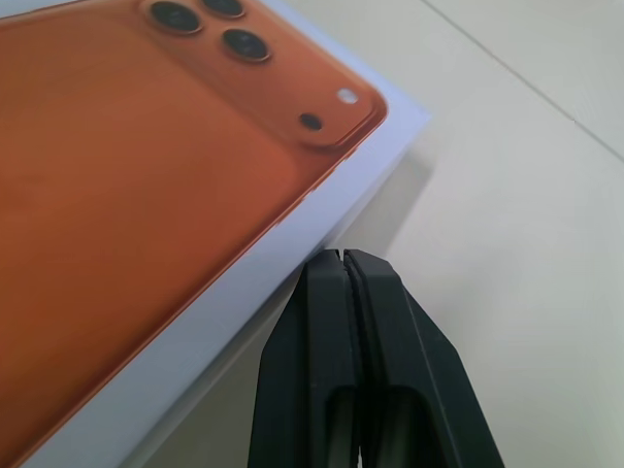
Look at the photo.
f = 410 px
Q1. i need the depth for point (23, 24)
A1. About 91 mm

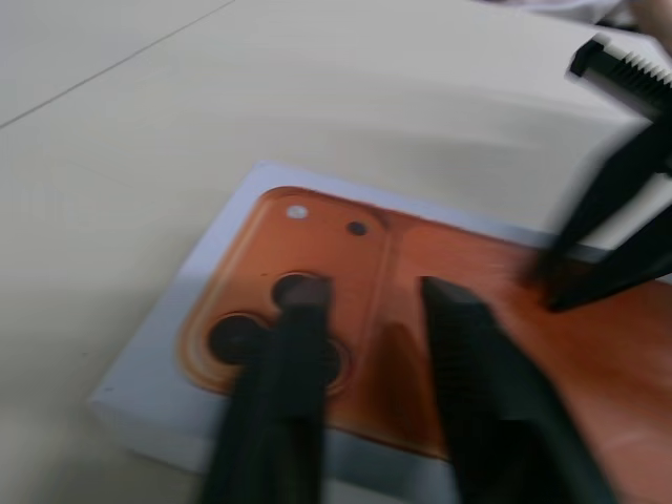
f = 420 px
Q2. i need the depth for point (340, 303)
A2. About 104 mm

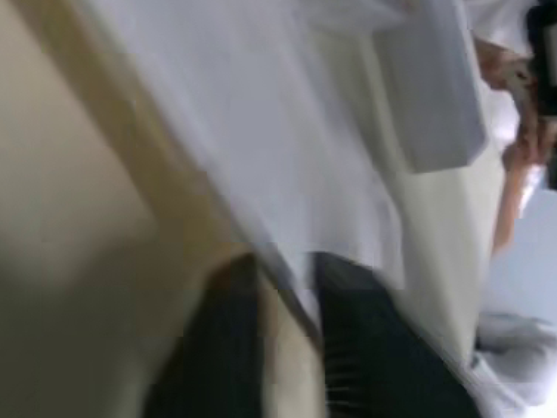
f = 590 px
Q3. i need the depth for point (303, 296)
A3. About 93 mm

